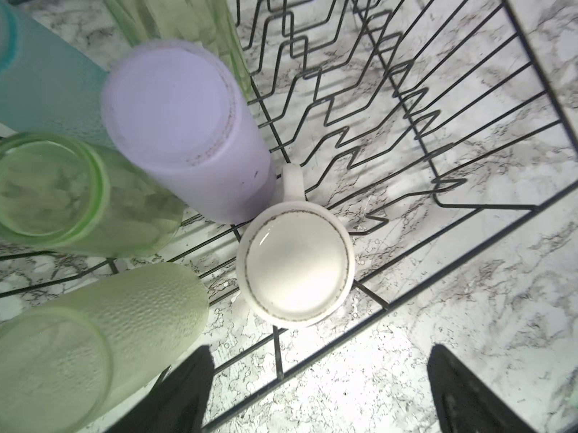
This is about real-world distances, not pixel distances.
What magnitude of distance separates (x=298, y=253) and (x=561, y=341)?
385mm

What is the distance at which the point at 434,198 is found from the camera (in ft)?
0.918

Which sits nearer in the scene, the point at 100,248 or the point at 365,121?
the point at 100,248

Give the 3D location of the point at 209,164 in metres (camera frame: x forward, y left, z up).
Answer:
(0.119, 0.036, 0.022)

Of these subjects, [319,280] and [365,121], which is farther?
[365,121]

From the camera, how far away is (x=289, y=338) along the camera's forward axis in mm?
261

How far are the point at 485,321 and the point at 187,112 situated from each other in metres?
0.364

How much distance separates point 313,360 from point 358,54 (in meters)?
0.314

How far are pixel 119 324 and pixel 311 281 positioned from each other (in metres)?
0.104

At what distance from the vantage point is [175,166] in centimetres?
11.8

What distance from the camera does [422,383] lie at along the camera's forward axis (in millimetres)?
260

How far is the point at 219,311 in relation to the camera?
0.261 meters

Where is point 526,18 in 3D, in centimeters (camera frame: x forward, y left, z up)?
(30.9, -33.7, 26.4)

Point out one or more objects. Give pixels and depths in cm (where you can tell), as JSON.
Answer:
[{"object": "shorter clear green tumbler", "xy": [55, 195]}, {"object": "frosted pale yellow-green tumbler", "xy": [111, 329], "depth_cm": 12.5}]

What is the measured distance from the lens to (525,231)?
11.04 inches

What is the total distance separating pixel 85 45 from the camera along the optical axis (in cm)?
28.2

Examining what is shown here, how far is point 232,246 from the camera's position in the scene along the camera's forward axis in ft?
0.876

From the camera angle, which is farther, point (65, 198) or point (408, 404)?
point (408, 404)
